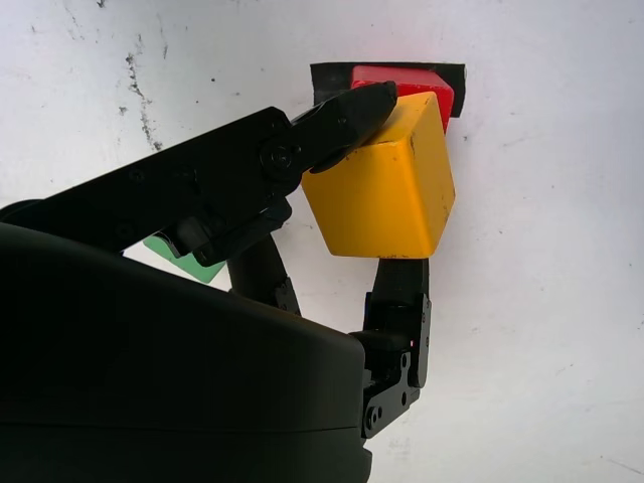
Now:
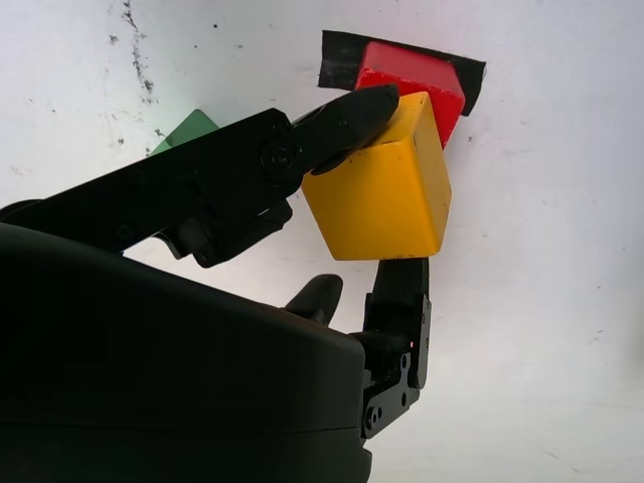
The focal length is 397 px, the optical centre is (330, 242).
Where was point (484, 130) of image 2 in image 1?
[477, 128]
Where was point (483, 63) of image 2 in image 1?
[462, 65]
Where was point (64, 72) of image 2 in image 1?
[81, 149]
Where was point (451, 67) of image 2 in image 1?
[434, 74]
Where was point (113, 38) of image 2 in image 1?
[122, 109]
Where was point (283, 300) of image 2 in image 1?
hidden
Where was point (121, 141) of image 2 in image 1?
hidden
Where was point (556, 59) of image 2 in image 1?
[529, 49]
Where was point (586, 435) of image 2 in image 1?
out of view
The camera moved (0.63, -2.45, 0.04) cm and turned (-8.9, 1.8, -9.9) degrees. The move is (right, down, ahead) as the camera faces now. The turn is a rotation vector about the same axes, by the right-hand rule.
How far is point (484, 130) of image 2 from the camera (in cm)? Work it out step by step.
Match in image 1: (477, 128)
Lens distortion: small
Corrected for the turn = (477, 128) rotated by (8.9, -1.8, 9.9) degrees = (494, 88)
Shift in y = 88 - 130 = -42 px
Pixels from centre = 88 - 242 = -154 px
Depth = (focal length * move down - pixels from centre * move ahead) / shift = (397 * (-2.45) - (-154) * 0.04) / (-42) = (-972.65 - (-6.16)) / (-42) = -966.49 / (-42) = 23.0 cm
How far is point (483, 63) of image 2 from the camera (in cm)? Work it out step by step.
Match in image 1: (462, 65)
Lens distortion: small
Corrected for the turn = (462, 65) rotated by (8.9, -1.8, 9.9) degrees = (494, 15)
Shift in y = 15 - 63 = -48 px
Pixels from centre = 15 - 242 = -227 px
Depth = (focal length * move down - pixels from centre * move ahead) / shift = (397 * (-2.45) - (-227) * 0.04) / (-48) = (-972.65 - (-9.08)) / (-48) = -963.57 / (-48) = 20.1 cm
